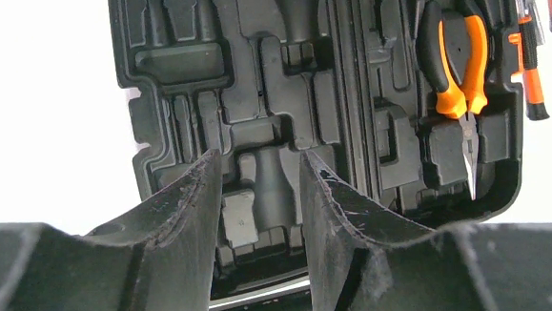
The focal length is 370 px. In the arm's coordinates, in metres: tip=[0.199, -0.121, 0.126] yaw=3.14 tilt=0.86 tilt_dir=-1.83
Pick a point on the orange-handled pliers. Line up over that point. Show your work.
Orange-handled pliers: at (458, 102)
Where the gripper would land: (219, 134)
Error right in the picture ≈ 0.186 m
Error up in the picture ≈ 0.017 m
Picture right, in the arm's axes = (cos(yaw), sin(yaw)) = (cos(3.14), sin(3.14)) = (-1.000, 0.002)
Picture up, in the arm's axes = (-sin(yaw), cos(yaw)) = (-0.002, -1.000)
Move = error right × picture right + error up × picture up = 0.186 × (-1.000, 0.002) + 0.017 × (-0.002, -1.000) = (-0.186, -0.017) m
Goal = tip + move = (0.199, -0.121) + (-0.186, -0.017) = (0.013, -0.138) m
Length of the move = √((-0.186)² + (-0.017)²) = 0.187 m
Lined up already (within 0.02 m)? 0.187 ≥ 0.02, so no
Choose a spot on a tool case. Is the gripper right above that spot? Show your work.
Tool case: at (265, 27)
Where the gripper would land: (219, 134)
Error right in the picture ≈ 0.033 m
Error up in the picture ≈ 0.070 m
Picture right, in the arm's axes = (cos(yaw), sin(yaw)) = (cos(3.14), sin(3.14)) = (-1.000, 0.002)
Picture up, in the arm's axes = (-sin(yaw), cos(yaw)) = (-0.002, -1.000)
Move = error right × picture right + error up × picture up = 0.033 × (-1.000, 0.002) + 0.070 × (-0.002, -1.000) = (-0.033, -0.070) m
Goal = tip + move = (0.199, -0.121) + (-0.033, -0.070) = (0.166, -0.191) m
Length of the move = √((-0.033)² + (-0.070)²) = 0.077 m
Lined up (within 0.02 m)? 0.077 ≥ 0.02, so no
